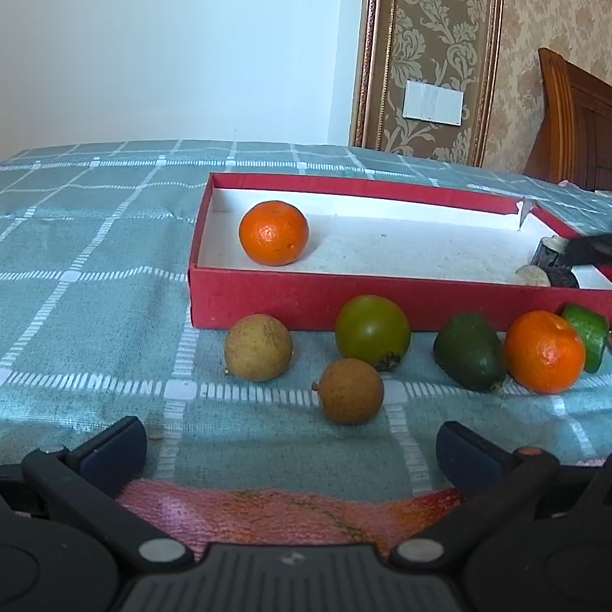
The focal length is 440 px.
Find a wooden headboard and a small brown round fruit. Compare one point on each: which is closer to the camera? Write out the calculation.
Wooden headboard: at (597, 139), depth ~ 108.5 cm
Small brown round fruit: at (348, 390), depth ~ 16.3 cm
Depths: 16.3 < 108.5
Closer: small brown round fruit
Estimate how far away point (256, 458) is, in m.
0.15
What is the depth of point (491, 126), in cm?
106.0
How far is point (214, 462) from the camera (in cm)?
14.9
